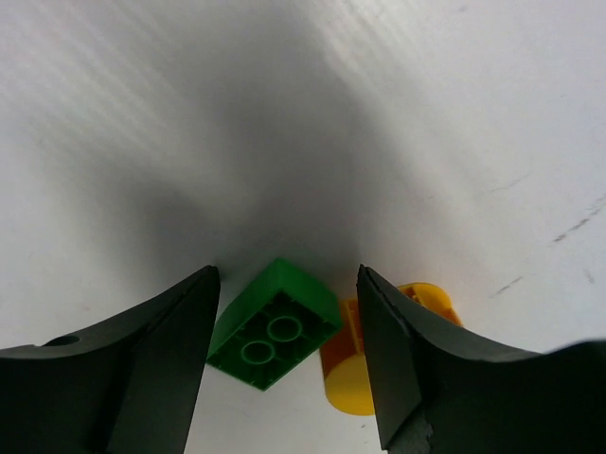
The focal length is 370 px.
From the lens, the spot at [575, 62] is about 120 mm away.
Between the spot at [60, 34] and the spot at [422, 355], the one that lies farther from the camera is the spot at [60, 34].
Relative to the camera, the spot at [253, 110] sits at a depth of 119 mm.
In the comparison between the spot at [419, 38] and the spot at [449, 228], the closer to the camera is the spot at [419, 38].
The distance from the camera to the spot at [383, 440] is 105 mm.
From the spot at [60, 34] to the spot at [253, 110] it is 57 mm.
